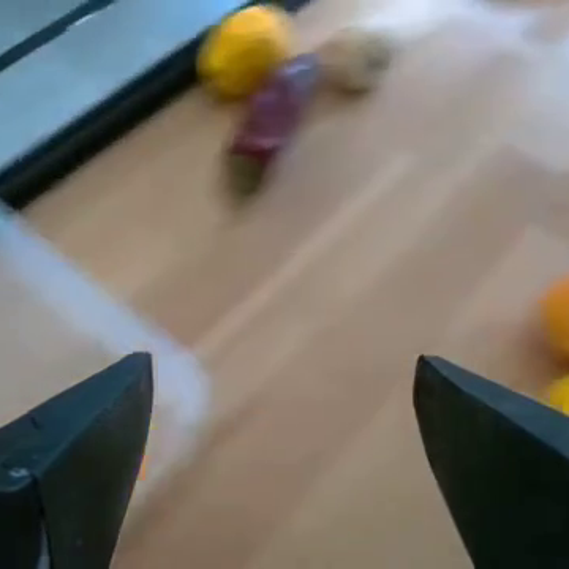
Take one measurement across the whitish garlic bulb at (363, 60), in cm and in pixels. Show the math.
Physical span ≈ 4.3 cm
Edge pixels: (336, 33), (380, 77)
Span in pixels = √((380 − 336)² + (77 − 33)²) = 62 px
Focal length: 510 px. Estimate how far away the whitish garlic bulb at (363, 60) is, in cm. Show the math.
Depth = focal length × physical span / span in pixels = 510 × 4.3 / 62 = 35.4 cm
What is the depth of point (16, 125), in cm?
152.0
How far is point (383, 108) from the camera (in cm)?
36.5
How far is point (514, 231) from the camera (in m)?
0.316
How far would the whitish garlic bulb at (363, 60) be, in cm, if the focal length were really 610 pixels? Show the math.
Depth = focal length × physical span / span in pixels = 610 × 4.3 / 62 = 42.3 cm
